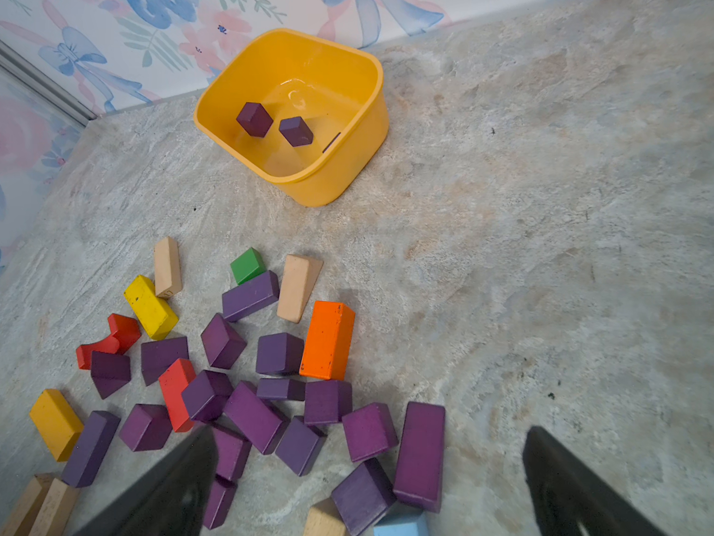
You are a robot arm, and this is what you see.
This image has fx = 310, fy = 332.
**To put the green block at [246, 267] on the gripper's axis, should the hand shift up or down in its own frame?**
Down

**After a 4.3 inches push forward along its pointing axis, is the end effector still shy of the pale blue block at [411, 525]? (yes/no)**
No

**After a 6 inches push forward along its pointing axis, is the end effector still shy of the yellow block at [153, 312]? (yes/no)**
Yes

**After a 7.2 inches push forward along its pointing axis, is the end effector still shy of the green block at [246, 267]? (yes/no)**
Yes

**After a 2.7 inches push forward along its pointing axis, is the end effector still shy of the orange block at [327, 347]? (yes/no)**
Yes

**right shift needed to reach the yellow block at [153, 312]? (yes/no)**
No

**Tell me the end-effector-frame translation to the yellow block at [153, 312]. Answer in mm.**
275 millimeters left, 132 millimeters down, 253 millimeters forward

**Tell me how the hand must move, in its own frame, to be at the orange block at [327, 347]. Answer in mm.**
46 millimeters left, 96 millimeters down, 154 millimeters forward

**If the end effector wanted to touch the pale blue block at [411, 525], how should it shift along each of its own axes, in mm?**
22 millimeters right, 152 millimeters down, 53 millimeters forward

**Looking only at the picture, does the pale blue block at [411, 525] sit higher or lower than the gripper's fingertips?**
Lower

